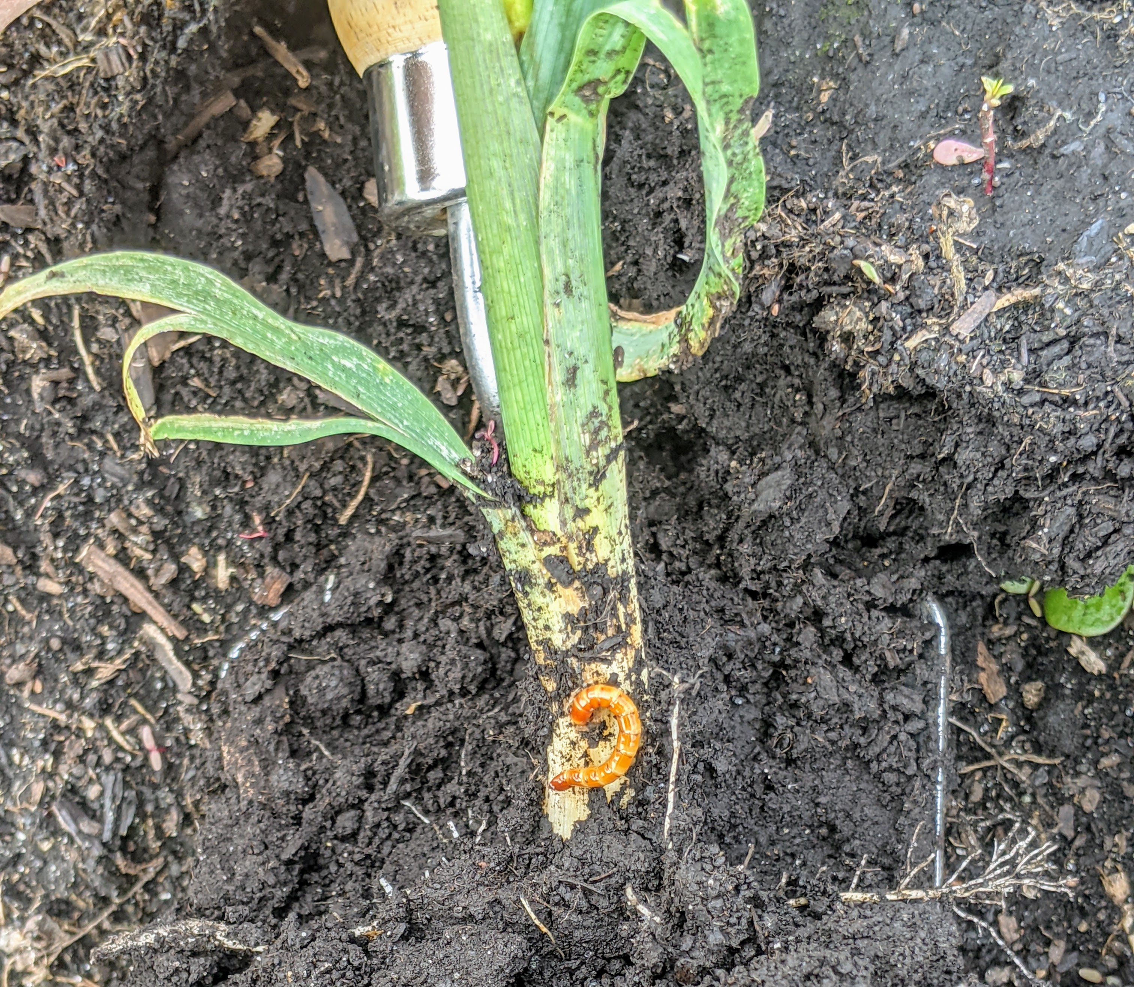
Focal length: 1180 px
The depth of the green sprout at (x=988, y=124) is 8 inches.
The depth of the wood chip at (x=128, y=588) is 8 inches.
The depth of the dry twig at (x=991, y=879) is 7 inches.
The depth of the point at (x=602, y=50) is 6 inches.
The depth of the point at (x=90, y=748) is 8 inches.
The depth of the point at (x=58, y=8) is 8 inches.
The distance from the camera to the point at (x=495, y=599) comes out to 8 inches.
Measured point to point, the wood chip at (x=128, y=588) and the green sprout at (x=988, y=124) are 7 inches apart.
